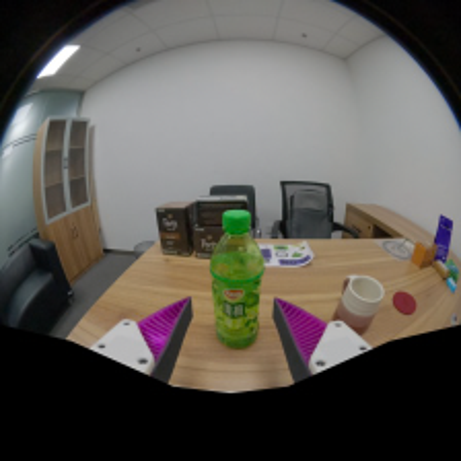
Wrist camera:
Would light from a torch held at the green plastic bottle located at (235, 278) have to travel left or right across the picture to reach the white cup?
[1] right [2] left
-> 1
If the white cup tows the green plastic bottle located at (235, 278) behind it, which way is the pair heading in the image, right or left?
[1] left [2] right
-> 2
